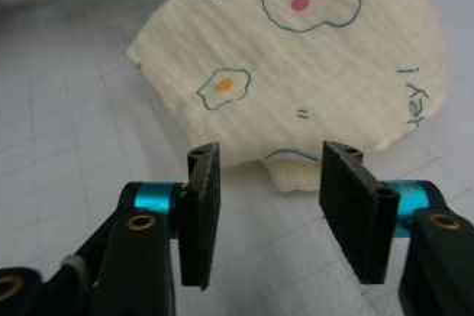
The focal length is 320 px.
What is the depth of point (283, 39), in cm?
13.8
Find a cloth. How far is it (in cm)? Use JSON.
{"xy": [287, 65], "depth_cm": 13.1}
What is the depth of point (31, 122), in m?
0.195
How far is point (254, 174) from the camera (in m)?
0.159
